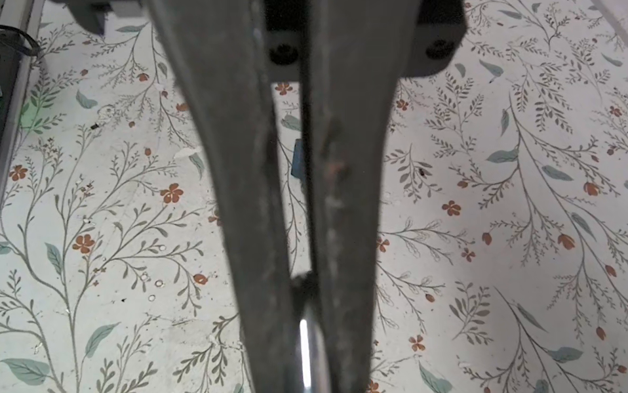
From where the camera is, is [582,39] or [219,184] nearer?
[219,184]

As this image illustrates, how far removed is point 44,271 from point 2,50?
0.24 metres

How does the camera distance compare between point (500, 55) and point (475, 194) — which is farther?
point (500, 55)

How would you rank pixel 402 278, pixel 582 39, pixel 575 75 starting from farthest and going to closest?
pixel 582 39, pixel 575 75, pixel 402 278

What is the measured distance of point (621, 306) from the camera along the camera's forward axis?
1.180 feet

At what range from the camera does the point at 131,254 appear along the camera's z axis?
0.35m

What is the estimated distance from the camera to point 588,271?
1.233 ft

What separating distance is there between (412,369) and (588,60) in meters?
0.45

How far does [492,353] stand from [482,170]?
17.3 centimetres

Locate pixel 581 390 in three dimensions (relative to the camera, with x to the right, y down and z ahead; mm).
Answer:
(199, 136, 316)

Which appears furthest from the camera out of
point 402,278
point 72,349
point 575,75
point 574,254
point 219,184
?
point 575,75

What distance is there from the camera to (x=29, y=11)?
505mm

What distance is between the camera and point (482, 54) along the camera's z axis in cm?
53.7

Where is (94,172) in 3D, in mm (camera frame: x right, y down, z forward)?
(-190, -18, 387)

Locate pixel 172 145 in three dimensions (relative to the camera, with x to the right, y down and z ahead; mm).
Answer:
(-130, -42, 412)

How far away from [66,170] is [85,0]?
0.33m

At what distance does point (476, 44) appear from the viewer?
547 mm

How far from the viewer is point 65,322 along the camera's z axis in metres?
0.31

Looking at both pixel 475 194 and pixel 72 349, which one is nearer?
pixel 72 349

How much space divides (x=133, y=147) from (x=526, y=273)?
36.2 centimetres

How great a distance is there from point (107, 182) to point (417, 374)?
294mm

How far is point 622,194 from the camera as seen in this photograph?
0.43 m

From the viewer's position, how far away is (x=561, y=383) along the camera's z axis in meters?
0.32
